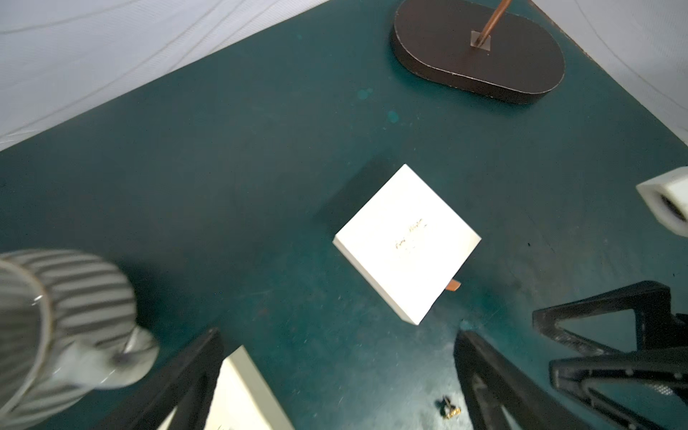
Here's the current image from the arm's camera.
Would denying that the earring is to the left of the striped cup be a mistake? No
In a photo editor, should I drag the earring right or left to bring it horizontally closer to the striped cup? Left
